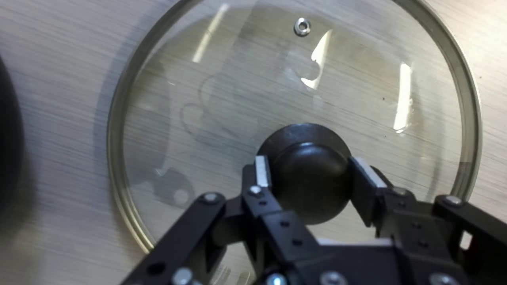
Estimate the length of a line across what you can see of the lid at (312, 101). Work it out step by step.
Physical size ≈ 25.1 cm
Edges: (108, 134), (470, 76)
Size in pixels = sqrt((470 - 108)^2 + (134 - 76)^2) = 367 px
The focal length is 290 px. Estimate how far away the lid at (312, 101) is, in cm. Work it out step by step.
Distance = focal length * physical size / size in pixels = 290 * 25.1 / 367 = 19.8 cm
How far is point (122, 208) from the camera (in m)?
0.213
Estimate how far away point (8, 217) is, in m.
0.216
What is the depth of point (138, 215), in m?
0.223
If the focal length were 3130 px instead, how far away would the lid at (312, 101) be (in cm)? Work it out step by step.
Distance = focal length * physical size / size in pixels = 3130 * 25.1 / 367 = 214.1 cm
